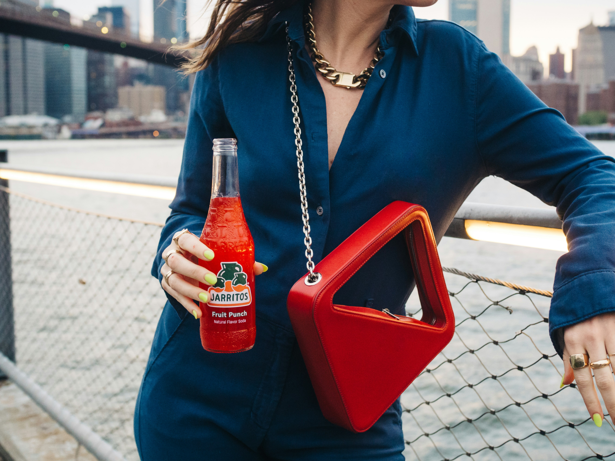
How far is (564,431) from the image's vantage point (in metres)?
5.16

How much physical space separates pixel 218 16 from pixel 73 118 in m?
37.5

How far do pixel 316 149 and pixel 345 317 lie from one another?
27 cm

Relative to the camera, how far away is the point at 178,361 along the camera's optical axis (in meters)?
0.96

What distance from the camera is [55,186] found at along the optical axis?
83.5ft

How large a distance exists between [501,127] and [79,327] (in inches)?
232

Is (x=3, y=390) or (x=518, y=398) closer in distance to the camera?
(x=3, y=390)

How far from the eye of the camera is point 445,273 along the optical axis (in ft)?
24.6

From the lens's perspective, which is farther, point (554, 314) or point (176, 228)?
point (176, 228)

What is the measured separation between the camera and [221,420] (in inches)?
35.7

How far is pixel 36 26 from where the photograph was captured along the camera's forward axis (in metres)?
26.1

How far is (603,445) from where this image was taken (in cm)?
490

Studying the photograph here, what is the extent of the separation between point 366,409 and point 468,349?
472mm

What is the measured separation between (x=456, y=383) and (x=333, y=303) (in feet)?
19.1

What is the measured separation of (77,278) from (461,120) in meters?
8.43

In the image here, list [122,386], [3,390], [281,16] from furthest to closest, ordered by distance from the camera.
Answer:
[122,386] → [3,390] → [281,16]

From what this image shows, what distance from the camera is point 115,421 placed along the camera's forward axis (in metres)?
3.96

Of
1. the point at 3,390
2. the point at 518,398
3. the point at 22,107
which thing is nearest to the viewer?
the point at 3,390

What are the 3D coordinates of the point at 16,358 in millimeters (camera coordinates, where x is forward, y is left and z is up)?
(3441, 1792, -786)

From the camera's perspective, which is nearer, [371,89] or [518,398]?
[371,89]

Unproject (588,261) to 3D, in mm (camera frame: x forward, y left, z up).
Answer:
(679, -340, -38)

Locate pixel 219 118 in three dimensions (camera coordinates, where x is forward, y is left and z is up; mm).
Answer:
(1007, 159, 202)

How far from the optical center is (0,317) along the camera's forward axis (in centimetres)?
275
